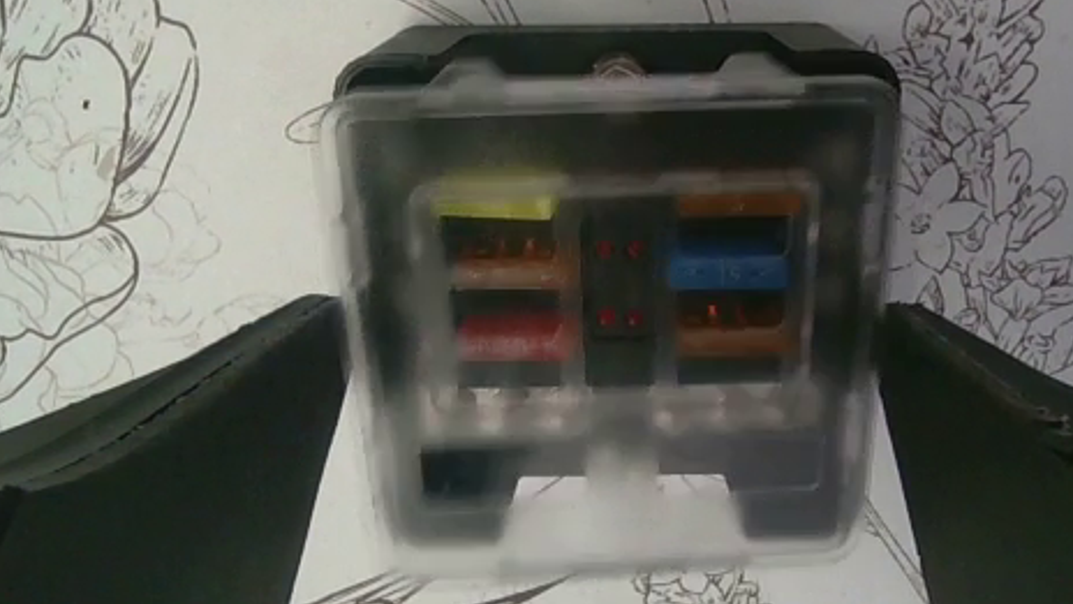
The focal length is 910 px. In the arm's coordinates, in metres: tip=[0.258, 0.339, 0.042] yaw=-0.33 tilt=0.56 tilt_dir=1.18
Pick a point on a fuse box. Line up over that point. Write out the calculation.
Fuse box: pixel (611, 237)
Spot straight below the gripper: (587, 318)
Error right in the picture ≈ 0.003 m
Error up in the picture ≈ 0.015 m
Picture right, in the arm's axes = (cos(yaw), sin(yaw)) = (cos(-0.33), sin(-0.33)) = (0.946, -0.324)
Picture up, in the arm's axes = (-sin(yaw), cos(yaw)) = (0.324, 0.946)
Move = error right · picture right + error up · picture up = 0.003 · (0.946, -0.324) + 0.015 · (0.324, 0.946) = (0.008, 0.013) m
New position = tip + move = (0.258, 0.339) + (0.008, 0.013) = (0.266, 0.352) m
Distance to move = √(0.008² + 0.013²) = 0.015 m
Lined up before moving (within 0.02 m)? 0.015 < 0.02, so yes
